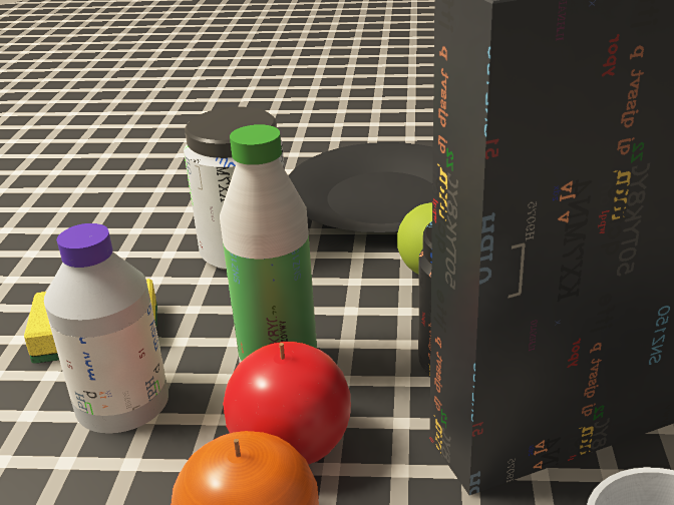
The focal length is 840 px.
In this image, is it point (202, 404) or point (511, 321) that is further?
point (202, 404)

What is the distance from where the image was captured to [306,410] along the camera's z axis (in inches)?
18.44

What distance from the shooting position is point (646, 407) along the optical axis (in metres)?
0.502

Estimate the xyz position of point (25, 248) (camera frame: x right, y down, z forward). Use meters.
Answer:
(-0.276, -0.003, 0.751)

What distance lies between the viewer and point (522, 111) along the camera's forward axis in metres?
0.366

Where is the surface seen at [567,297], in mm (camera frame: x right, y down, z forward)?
(119, 23, 431)

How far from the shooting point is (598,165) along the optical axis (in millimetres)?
397

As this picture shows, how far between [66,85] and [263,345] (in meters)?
0.708

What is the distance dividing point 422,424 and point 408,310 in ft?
0.415

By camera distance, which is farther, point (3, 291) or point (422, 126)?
point (422, 126)

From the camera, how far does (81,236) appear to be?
50.0 centimetres

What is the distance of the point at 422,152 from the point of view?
85.0cm

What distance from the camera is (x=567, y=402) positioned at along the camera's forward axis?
472mm

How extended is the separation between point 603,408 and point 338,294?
0.243 meters

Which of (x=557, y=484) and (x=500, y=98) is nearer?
(x=500, y=98)

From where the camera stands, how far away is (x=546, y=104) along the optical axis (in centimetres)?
36.8

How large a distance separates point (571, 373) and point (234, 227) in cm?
21.5
